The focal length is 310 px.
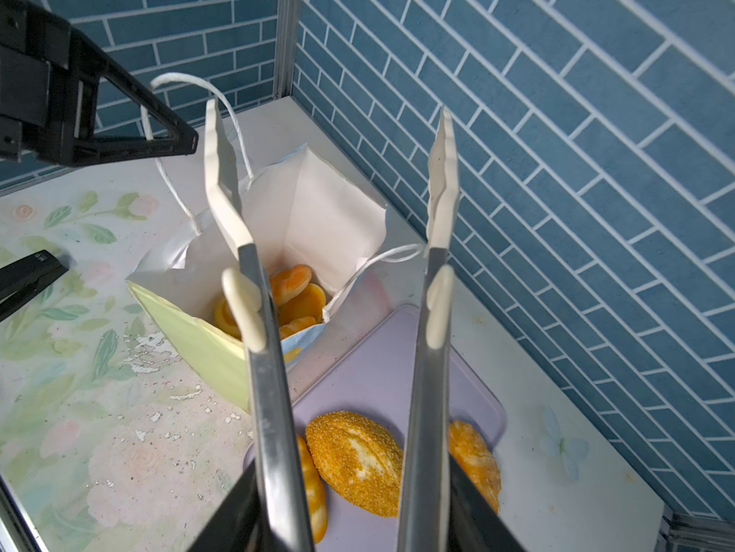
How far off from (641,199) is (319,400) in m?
0.513

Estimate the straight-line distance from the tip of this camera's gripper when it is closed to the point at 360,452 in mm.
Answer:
361

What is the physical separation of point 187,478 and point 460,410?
431 mm

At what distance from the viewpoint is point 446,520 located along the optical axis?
2.47 inches

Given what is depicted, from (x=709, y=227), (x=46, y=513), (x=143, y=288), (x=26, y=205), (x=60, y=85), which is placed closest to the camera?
(x=60, y=85)

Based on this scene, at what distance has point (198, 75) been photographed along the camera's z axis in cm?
62.6

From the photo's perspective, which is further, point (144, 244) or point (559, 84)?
point (144, 244)

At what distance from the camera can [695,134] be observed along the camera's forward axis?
0.376 m

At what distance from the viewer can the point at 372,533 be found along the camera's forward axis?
420 millimetres

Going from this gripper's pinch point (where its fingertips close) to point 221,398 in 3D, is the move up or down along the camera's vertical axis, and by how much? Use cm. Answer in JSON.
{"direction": "down", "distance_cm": 11.3}

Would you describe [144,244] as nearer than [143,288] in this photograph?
No

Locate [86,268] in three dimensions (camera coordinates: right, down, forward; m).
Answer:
(-0.431, -0.011, 0.448)

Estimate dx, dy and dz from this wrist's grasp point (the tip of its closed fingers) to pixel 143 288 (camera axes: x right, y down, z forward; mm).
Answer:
(-152, -46, 118)

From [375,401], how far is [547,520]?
0.343 metres

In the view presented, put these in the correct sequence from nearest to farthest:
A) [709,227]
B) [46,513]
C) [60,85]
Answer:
[60,85]
[46,513]
[709,227]

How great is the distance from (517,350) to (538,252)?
20.2 centimetres

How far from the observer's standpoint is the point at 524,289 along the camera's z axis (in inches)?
24.22

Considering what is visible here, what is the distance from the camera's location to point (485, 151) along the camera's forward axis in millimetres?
542

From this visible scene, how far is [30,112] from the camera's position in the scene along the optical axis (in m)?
0.141

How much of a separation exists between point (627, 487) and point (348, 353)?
581 mm

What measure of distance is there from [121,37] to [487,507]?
0.718 m

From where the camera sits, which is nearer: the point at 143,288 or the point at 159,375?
the point at 143,288

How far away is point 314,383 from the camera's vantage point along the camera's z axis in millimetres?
475

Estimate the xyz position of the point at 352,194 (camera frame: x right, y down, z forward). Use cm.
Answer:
(-1.6, -7.8, 32.6)

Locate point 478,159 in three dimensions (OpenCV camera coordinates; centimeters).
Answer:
(18.9, -18.5, 55.6)

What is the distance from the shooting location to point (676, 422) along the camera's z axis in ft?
1.767

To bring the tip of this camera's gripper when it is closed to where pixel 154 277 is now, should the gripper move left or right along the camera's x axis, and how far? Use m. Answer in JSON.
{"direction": "left", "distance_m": 0.161}
